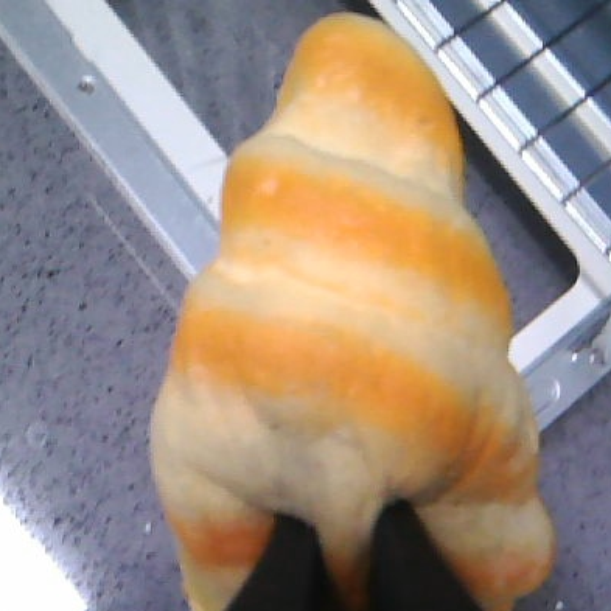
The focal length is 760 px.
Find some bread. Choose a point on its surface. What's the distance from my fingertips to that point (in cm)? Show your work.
Where the fingertips would meet: at (355, 563), depth: about 11.7 cm
Bread: at (339, 381), depth: about 10.9 cm
Ahead = object depth - fingertip depth = 10.9 - 11.7 = -0.8 cm
Right of the fingertips: about -0.2 cm
Down from the fingertips: about -2.8 cm
Distance = sqrt(ahead^2 + right^2 + down^2) = sqrt((-0.8)^2 + (-0.2)^2 + (-2.8)^2) = 2.9 cm
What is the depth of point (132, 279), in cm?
30.8
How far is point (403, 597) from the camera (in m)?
0.086
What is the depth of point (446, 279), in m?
0.120
